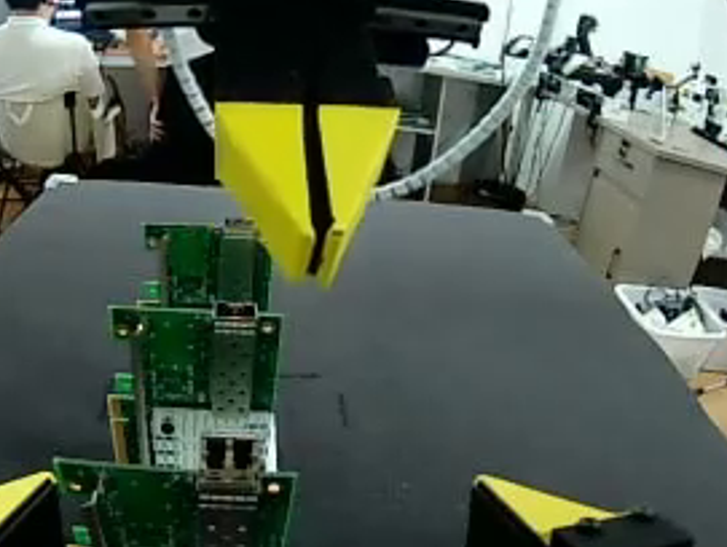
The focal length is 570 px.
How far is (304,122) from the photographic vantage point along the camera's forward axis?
0.440ft

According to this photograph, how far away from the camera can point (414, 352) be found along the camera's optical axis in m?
0.463

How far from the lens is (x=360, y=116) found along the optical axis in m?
0.138

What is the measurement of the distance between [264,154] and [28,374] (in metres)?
0.329

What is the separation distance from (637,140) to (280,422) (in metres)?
1.886

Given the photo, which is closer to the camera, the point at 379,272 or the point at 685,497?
the point at 685,497

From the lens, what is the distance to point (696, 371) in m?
1.837

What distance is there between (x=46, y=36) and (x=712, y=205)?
100.26 inches

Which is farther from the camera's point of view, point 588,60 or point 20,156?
point 588,60

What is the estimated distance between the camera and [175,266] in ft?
0.878

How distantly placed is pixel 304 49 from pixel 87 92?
80.79 inches

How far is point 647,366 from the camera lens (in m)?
0.496

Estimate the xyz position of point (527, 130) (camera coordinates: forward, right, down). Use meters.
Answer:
(2.700, 0.839, -0.709)

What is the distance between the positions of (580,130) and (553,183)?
0.305 meters

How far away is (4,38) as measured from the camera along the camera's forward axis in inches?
64.47

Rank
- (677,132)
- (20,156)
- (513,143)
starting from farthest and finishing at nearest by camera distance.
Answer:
(513,143), (677,132), (20,156)

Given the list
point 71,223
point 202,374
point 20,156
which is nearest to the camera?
point 202,374

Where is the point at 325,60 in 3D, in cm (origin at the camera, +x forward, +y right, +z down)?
(15.5, -0.9, -6.1)

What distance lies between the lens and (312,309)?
494mm

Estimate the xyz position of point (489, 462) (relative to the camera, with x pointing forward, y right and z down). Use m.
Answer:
(0.363, 0.089, 0.126)

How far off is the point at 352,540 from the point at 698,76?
10.690 feet

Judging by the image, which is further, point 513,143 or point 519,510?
point 513,143

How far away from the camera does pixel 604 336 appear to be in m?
0.530
